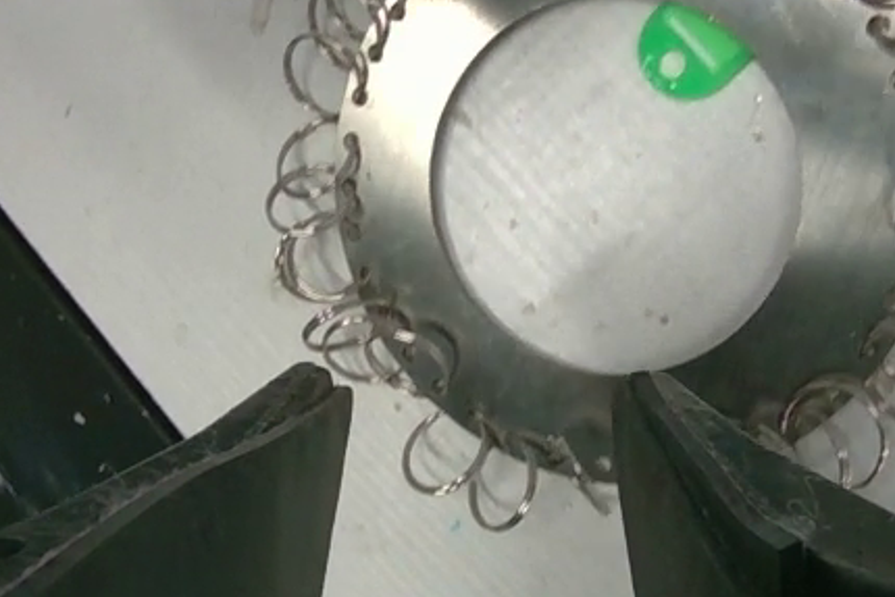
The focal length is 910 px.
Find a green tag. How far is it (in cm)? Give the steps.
Pixel: (692, 55)
Endpoints: (645, 25), (725, 85)
Apparent span = sqrt((725 - 645)^2 + (85 - 25)^2) = 100 px
Physical span: about 2.2 cm
Distance = focal length * physical span / apparent span = 910 * 2.2 / 100 = 20.0 cm
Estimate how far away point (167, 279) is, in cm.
26.0
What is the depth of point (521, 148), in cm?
21.6
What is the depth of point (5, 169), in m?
0.278
